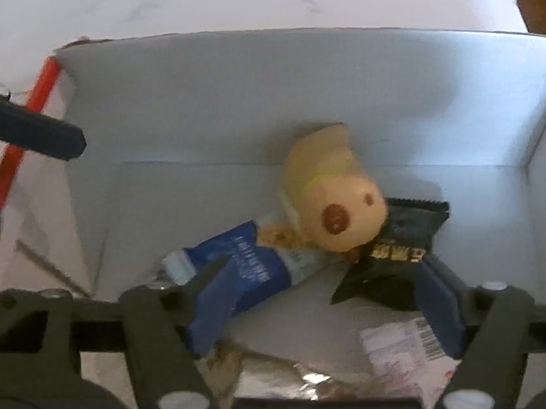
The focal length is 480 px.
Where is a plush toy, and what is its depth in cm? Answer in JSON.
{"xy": [331, 189], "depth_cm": 22.6}
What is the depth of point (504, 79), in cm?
23.4
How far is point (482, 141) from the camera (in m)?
0.28
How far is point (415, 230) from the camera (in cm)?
24.5
